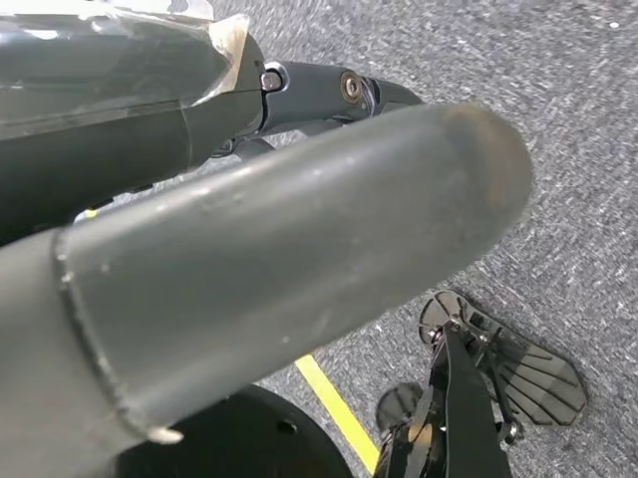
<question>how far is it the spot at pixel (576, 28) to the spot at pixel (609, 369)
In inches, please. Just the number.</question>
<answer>8.0</answer>
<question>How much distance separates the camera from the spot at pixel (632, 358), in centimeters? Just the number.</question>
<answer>24.1</answer>
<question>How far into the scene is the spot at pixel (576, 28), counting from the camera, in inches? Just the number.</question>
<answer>9.8</answer>
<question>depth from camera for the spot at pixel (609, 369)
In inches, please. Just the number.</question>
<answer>9.8</answer>
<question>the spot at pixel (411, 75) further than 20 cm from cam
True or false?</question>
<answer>true</answer>
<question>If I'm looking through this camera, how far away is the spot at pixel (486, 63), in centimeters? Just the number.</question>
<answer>28.4</answer>
